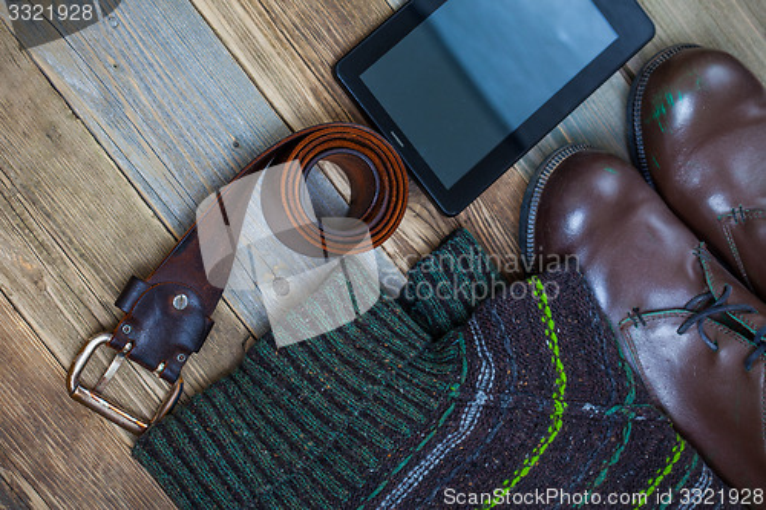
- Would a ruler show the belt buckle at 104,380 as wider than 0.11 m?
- no
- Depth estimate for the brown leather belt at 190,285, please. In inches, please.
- roughly 20 in
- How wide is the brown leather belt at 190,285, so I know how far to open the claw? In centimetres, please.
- roughly 4 cm
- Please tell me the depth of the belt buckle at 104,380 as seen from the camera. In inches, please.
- roughly 20 in
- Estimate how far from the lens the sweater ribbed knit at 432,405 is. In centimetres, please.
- roughly 50 cm
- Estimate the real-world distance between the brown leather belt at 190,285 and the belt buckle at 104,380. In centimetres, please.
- roughly 8 cm
